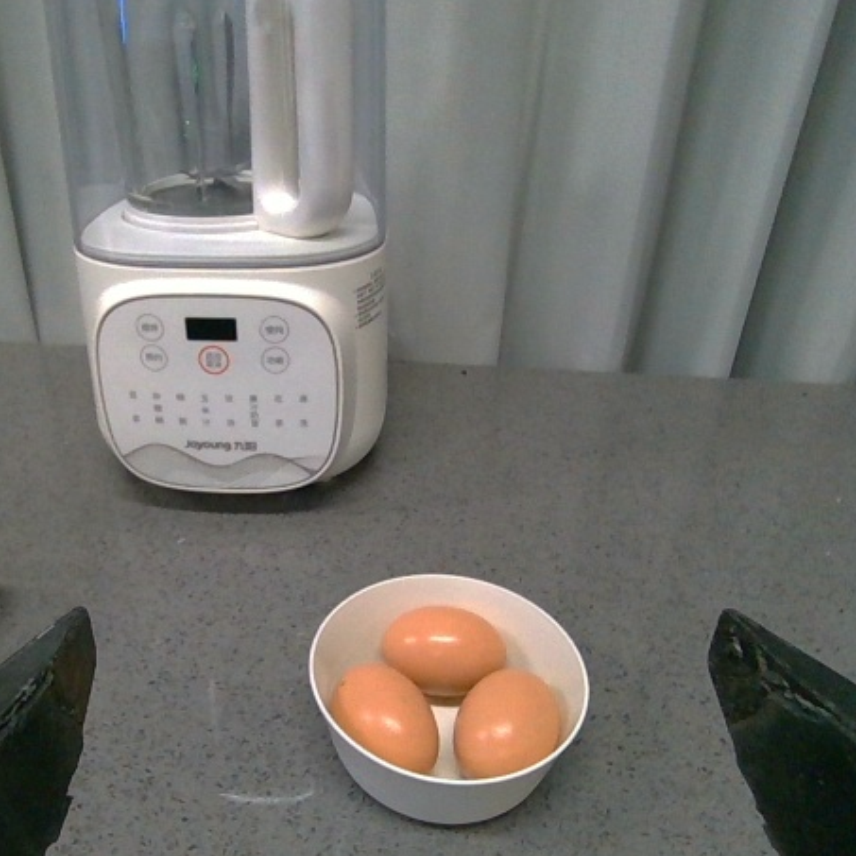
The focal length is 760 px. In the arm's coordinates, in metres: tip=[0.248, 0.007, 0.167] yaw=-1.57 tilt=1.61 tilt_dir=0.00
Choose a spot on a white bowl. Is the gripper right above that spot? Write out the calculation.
White bowl: at (435, 798)
Where the gripper would land: below the picture
Gap right in the picture ≈ 0.031 m
Gap up in the picture ≈ 0.119 m
Picture right, in the arm's axes = (cos(yaw), sin(yaw)) = (cos(-1.57), sin(-1.57)) = (0.001, -1.000)
Picture up, in the arm's axes = (-sin(yaw), cos(yaw)) = (1.000, 0.001)
Move = gap right × picture right + gap up × picture up = 0.031 × (0.001, -1.000) + 0.119 × (1.000, 0.001) = (0.119, -0.031) m
New position = tip + move = (0.248, 0.007) + (0.119, -0.031) = (0.367, -0.024) m
Distance to move = √(0.119² + (-0.031)²) = 0.123 m
Lined up (within 0.02 m)? 0.123 ≥ 0.02, so no
